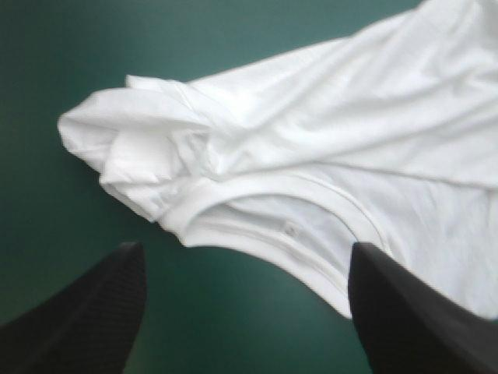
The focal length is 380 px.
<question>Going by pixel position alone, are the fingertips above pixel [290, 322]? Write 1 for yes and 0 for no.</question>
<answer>1</answer>
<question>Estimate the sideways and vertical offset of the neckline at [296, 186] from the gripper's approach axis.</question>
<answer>1.7 inches to the right, then 2.4 inches down</answer>
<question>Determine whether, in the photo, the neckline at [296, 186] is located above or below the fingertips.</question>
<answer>above</answer>
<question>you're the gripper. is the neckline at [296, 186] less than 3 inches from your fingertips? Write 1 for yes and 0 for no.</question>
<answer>0</answer>
